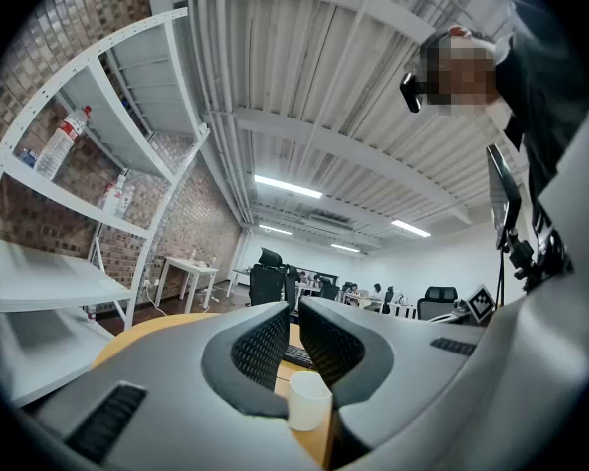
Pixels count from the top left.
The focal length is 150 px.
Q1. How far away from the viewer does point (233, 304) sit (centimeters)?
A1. Roughly 282.0 cm

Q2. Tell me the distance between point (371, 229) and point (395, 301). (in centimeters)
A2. Roughly 205.2 cm

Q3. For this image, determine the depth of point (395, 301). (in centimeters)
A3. Roughly 311.5 cm

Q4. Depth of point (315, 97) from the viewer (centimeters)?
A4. Roughly 131.3 cm

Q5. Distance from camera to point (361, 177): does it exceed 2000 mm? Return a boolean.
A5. True

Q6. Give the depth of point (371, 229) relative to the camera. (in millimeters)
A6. Roughly 4130 mm

